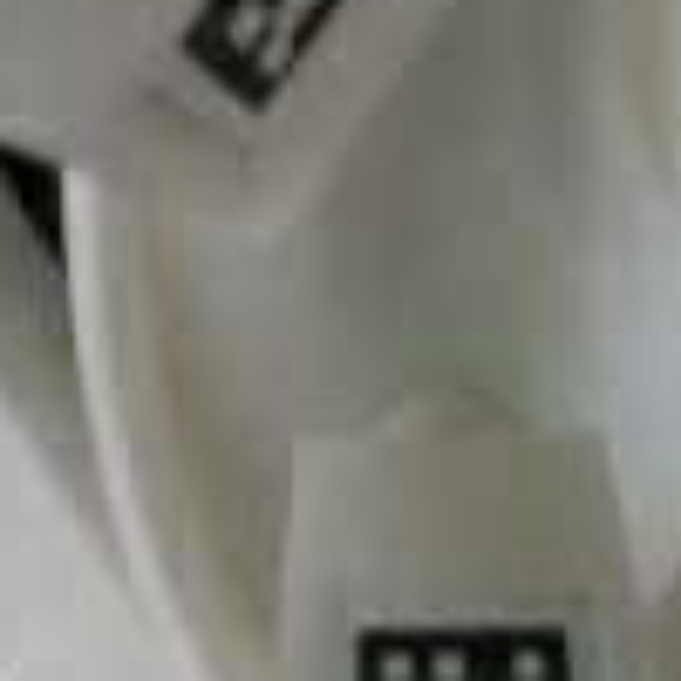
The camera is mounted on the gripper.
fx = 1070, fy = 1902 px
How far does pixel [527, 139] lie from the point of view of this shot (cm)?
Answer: It's roughly 14.4 centimeters from the lens.
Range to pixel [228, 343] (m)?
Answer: It's 0.147 meters away.
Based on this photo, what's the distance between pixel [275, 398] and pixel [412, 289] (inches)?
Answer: approx 0.8 inches
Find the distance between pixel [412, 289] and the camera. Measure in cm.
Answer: It's 14.7 centimeters away.
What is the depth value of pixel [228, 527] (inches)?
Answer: Pixel [228, 527] sits about 5.7 inches away.
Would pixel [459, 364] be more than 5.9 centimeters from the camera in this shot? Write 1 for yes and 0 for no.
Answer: 1
